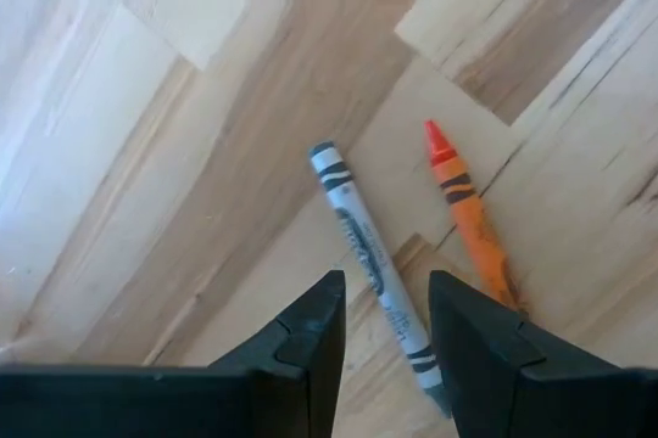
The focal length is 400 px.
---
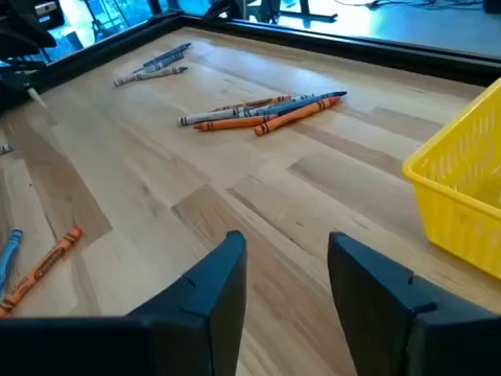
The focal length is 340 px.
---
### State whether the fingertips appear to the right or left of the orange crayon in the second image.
Right.

